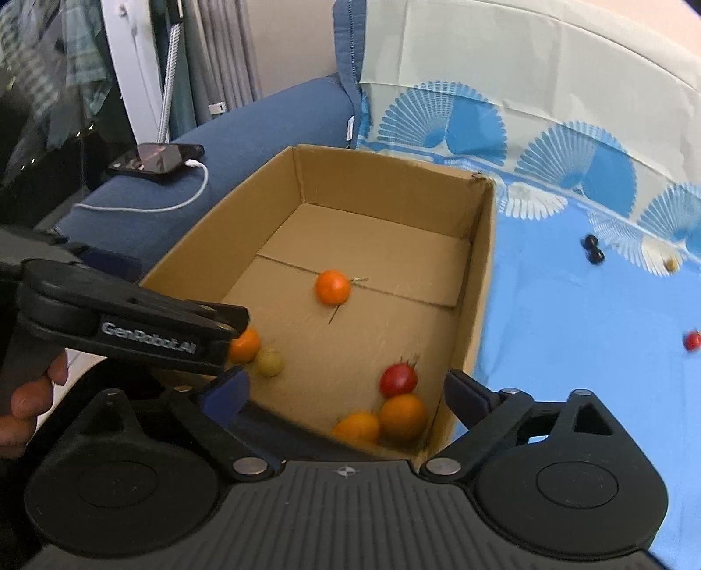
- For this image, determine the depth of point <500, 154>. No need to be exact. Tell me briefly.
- The scene depth at point <500, 154> is 560 mm.
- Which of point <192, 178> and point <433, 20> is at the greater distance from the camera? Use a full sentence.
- Of the two, point <192, 178> and point <433, 20>, the farther is point <433, 20>.
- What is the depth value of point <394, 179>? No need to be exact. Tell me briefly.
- The camera's distance to point <394, 179> comes out to 415 mm.
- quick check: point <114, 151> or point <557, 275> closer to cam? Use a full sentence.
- When point <114, 151> and point <557, 275> are compared by distance to the camera, the closer is point <557, 275>.
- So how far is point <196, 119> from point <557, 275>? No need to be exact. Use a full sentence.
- Measured in 3D, the distance from point <196, 119> to point <557, 275> is 950 mm.
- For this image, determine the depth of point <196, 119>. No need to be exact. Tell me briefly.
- The camera sees point <196, 119> at a depth of 773 mm.
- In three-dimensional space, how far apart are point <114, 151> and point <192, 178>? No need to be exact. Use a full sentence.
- Measured in 3D, the distance from point <114, 151> to point <192, 178> is 1336 mm.
